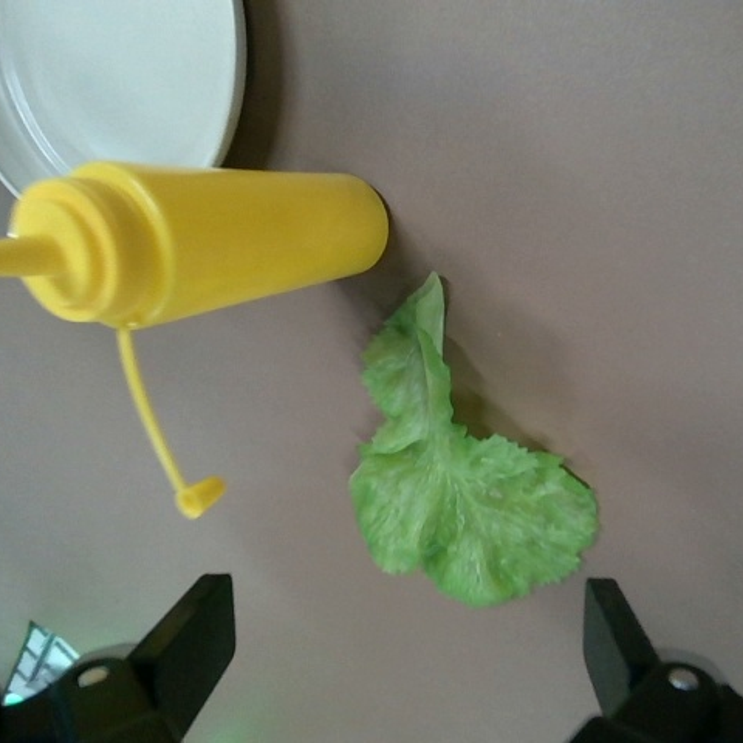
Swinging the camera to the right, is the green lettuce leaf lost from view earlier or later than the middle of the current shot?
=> later
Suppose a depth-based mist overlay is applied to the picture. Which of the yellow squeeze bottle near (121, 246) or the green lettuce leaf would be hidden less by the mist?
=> the yellow squeeze bottle
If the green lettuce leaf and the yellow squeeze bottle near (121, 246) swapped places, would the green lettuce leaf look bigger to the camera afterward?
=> yes
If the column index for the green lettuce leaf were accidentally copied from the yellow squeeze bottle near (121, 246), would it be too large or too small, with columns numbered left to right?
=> too small
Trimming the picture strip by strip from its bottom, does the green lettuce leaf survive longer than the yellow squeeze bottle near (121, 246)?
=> no
